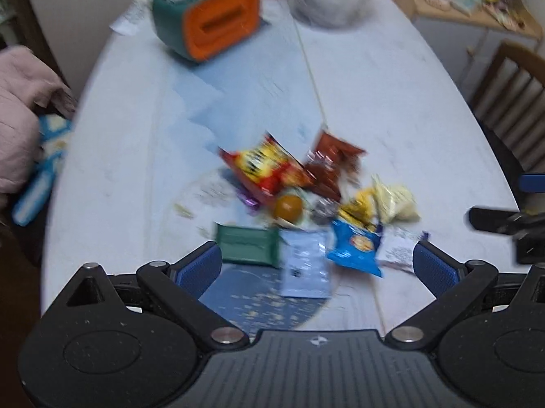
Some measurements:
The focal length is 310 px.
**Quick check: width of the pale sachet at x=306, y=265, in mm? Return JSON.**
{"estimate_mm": 60}

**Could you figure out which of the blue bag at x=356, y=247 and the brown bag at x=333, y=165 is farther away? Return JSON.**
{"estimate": "brown bag"}

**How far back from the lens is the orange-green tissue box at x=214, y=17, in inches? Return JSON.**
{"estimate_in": 19.6}

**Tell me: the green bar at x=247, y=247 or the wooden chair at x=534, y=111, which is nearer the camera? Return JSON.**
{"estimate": "green bar"}

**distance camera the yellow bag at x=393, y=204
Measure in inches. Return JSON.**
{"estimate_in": 15.6}

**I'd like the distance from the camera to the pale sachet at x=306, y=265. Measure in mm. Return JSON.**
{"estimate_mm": 372}

